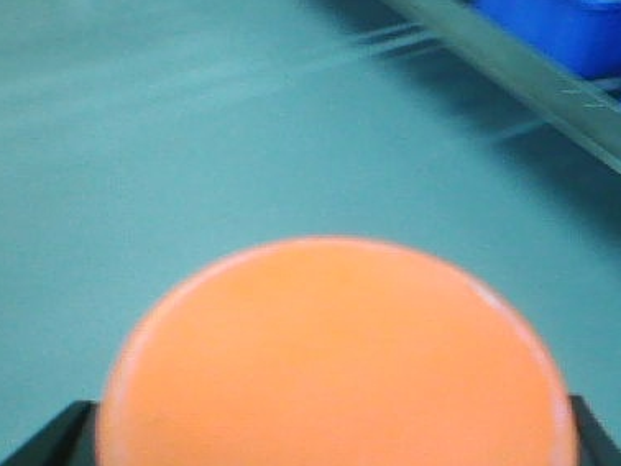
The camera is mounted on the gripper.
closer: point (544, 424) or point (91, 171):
point (544, 424)
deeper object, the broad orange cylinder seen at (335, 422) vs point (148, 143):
point (148, 143)
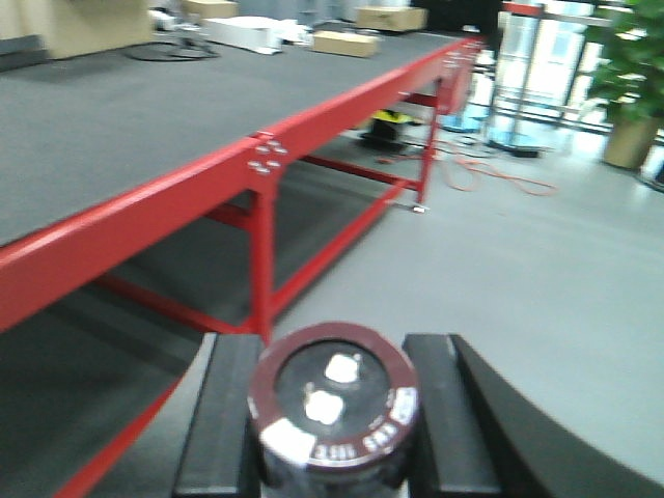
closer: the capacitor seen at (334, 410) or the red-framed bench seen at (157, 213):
capacitor
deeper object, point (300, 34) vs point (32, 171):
point (300, 34)
